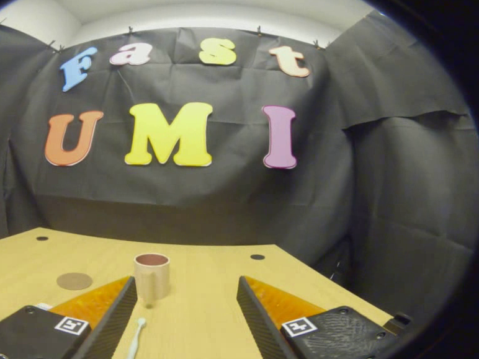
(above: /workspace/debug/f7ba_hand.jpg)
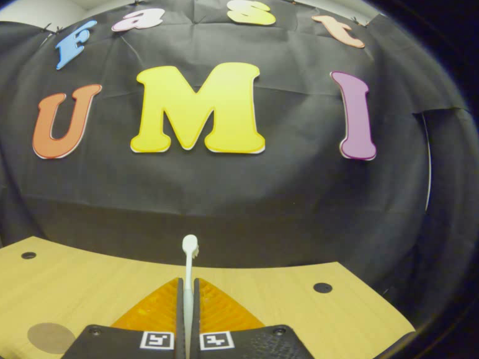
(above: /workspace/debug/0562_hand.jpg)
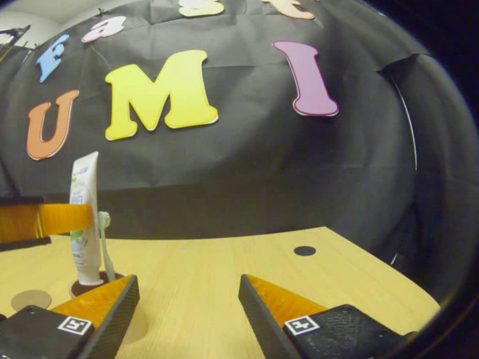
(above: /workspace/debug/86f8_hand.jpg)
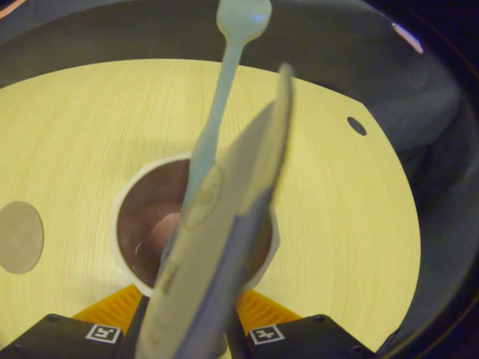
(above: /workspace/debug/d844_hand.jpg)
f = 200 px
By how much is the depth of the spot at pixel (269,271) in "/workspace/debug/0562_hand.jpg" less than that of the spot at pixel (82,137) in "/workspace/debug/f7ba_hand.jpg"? 16.4 centimeters
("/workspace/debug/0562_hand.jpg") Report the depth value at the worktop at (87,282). Approx. 30.7 centimeters
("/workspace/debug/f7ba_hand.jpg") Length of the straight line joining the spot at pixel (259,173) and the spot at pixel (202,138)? Approx. 28.1 centimeters
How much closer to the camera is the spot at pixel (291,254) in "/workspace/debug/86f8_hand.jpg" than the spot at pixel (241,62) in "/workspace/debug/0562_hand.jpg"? 8.5 centimeters
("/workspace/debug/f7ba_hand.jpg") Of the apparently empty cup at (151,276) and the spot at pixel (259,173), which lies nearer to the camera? The apparently empty cup at (151,276)
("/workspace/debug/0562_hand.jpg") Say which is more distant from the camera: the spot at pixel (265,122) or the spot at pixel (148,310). The spot at pixel (265,122)
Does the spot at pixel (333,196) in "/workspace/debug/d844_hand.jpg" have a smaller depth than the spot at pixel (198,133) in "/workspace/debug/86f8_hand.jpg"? Yes
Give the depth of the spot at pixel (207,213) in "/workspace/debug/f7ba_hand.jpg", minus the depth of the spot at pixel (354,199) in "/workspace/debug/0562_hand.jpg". 25.6 centimeters
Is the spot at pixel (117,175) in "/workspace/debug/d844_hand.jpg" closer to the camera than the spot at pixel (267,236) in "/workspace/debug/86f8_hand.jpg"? Yes
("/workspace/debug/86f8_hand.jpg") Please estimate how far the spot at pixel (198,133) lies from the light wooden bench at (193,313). Approx. 47.6 centimeters
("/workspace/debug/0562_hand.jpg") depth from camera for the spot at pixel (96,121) Approx. 47.0 centimeters
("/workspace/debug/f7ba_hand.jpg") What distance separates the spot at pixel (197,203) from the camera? Approx. 75.8 centimeters
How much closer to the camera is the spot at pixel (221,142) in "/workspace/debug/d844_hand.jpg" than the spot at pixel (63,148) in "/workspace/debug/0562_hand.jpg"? 19.7 centimeters
